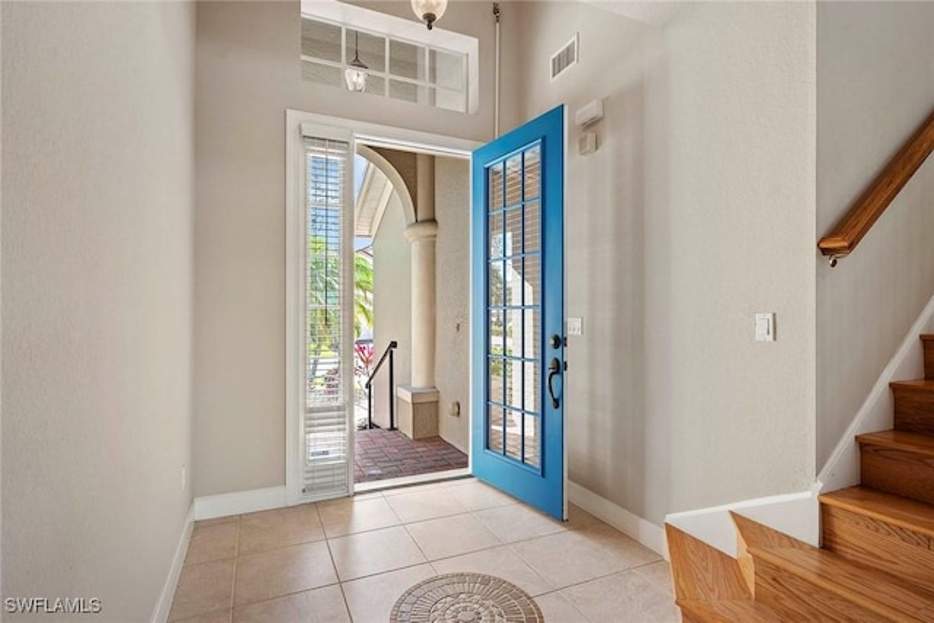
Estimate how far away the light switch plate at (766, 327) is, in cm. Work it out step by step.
Edges: (765, 312), (765, 342)
True size ≈ 11.9 cm
Size in the image = 342 − 312 = 30 px
Focal length ≈ 490 px
Depth = focal length × true size ÷ size in the image = 490 × 11.9 ÷ 30 = 194.4 cm
